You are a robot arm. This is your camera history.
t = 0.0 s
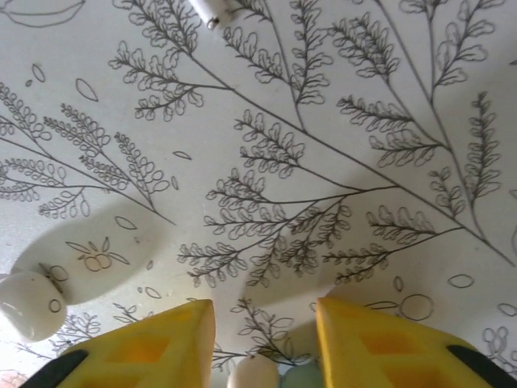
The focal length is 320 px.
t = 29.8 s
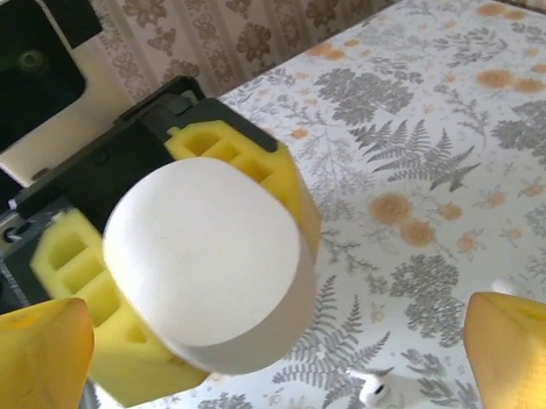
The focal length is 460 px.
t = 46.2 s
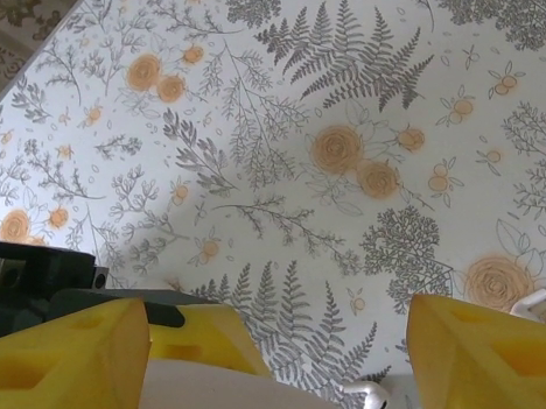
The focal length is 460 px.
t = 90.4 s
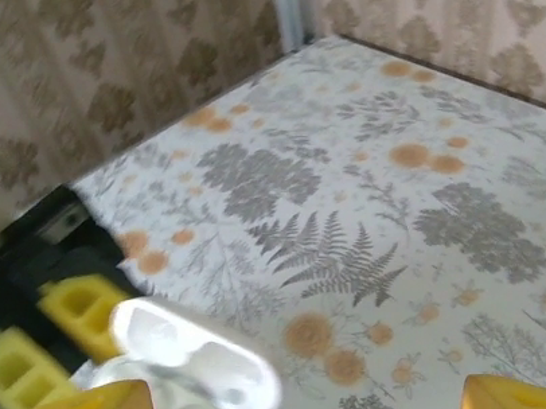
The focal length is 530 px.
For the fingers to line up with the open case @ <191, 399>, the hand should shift 3 centimetres to the left.
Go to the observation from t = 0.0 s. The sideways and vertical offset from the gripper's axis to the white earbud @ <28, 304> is 7 centimetres to the left and 1 centimetre up.
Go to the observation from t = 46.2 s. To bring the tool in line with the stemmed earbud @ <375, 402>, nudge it right.
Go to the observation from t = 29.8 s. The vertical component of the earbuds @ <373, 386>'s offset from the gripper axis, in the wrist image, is 22 centimetres down.
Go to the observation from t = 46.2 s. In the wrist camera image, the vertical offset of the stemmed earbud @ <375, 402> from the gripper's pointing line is 20 centimetres down.
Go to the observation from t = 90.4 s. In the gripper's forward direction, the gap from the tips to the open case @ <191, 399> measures 5 centimetres.
